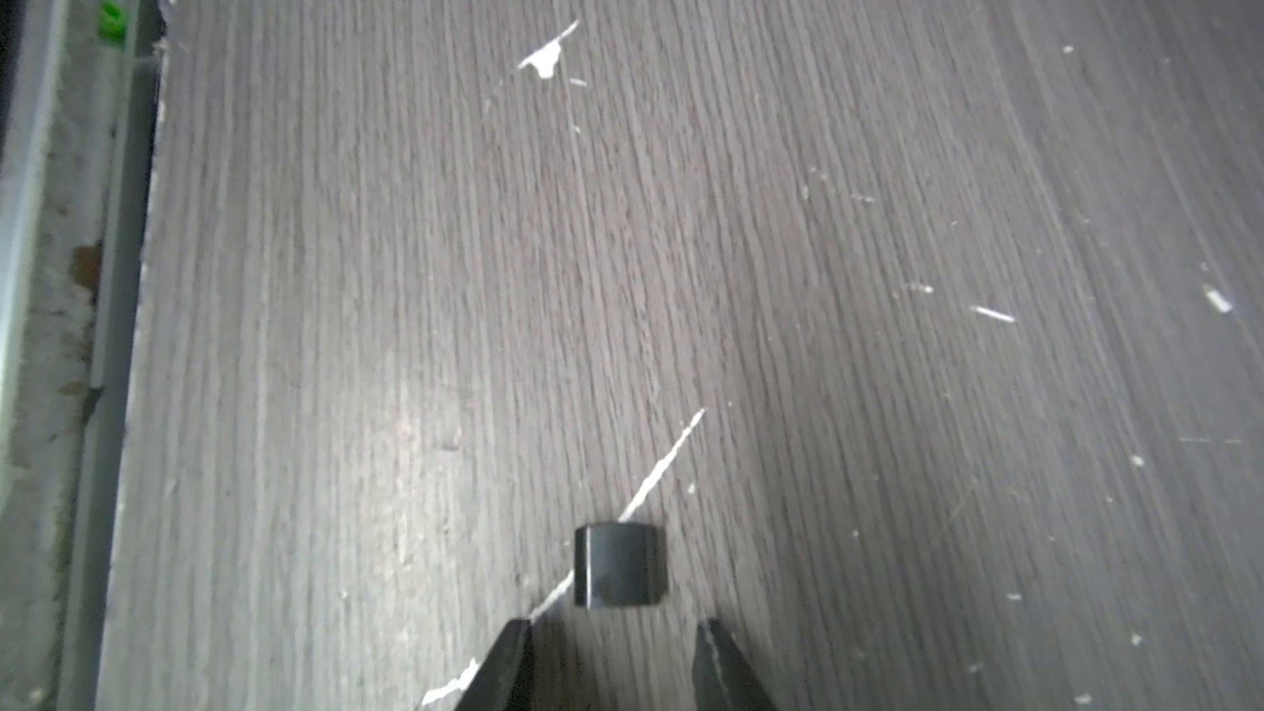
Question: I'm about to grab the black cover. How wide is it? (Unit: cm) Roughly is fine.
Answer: The estimated width of the black cover is 2 cm.

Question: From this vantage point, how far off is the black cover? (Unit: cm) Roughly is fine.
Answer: The camera is separated from the black cover by 10 cm.

